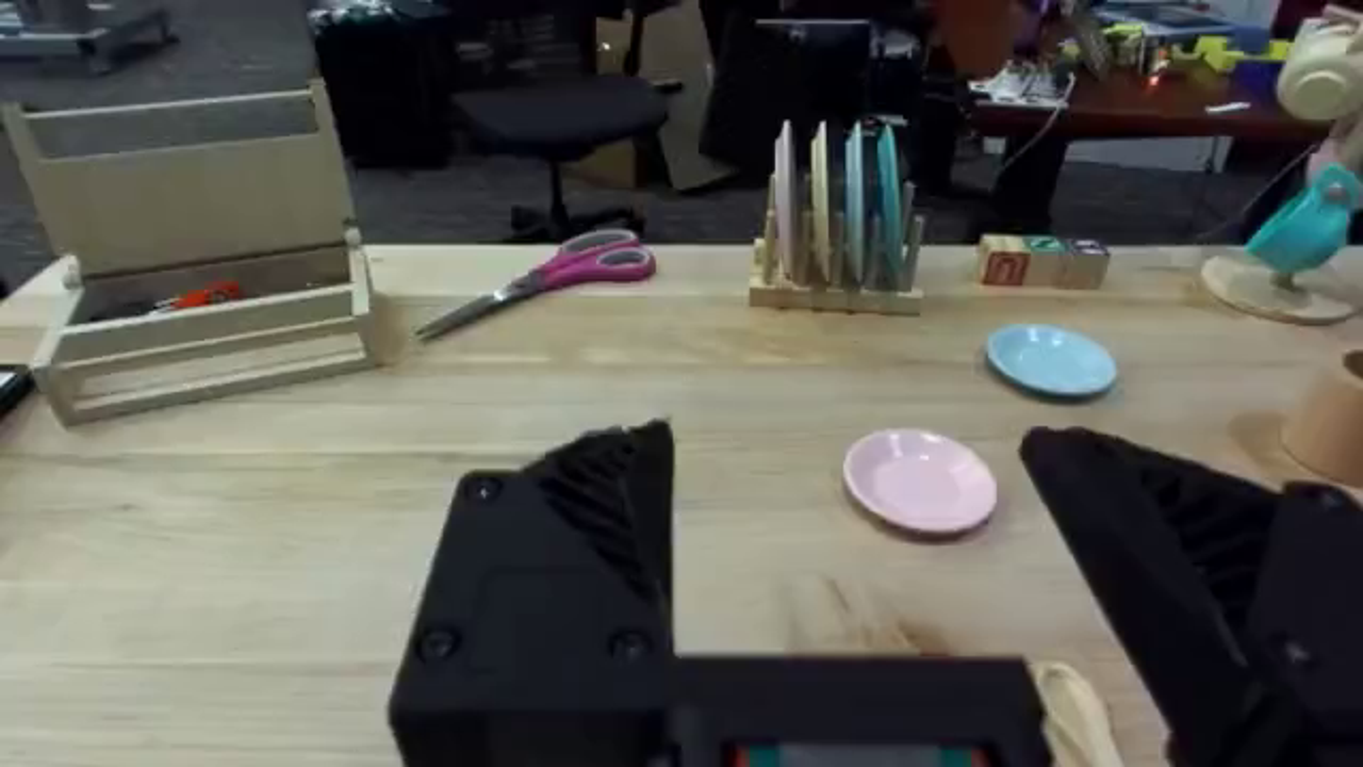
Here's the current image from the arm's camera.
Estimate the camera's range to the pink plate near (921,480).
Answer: 421mm
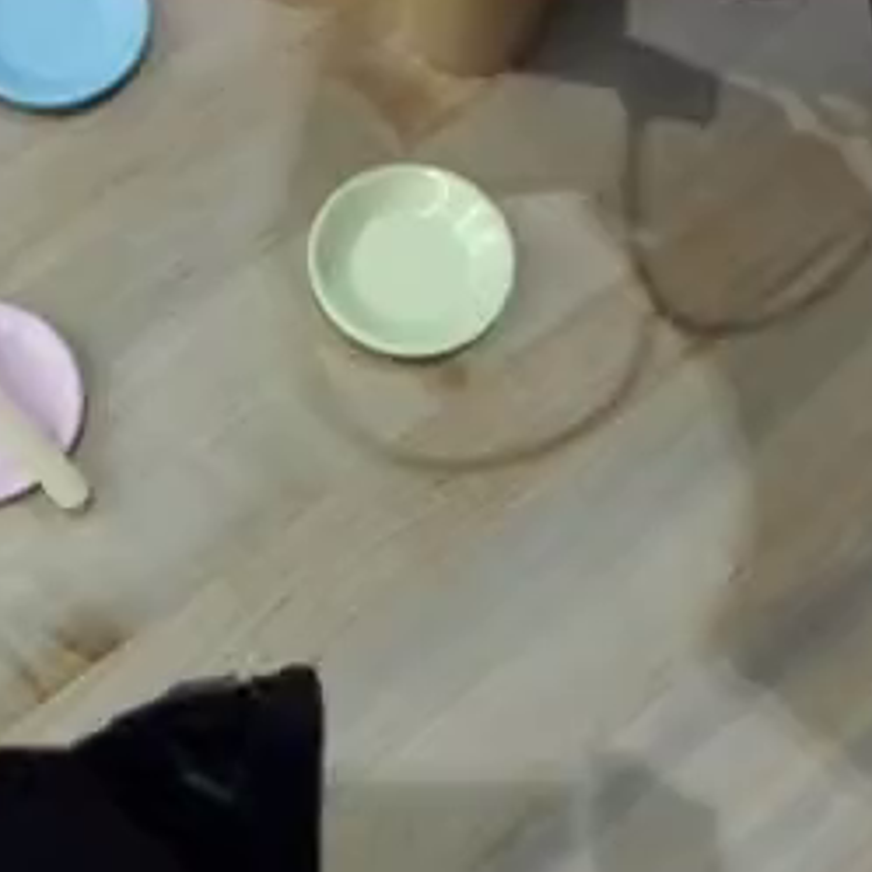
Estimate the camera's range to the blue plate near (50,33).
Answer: 508mm
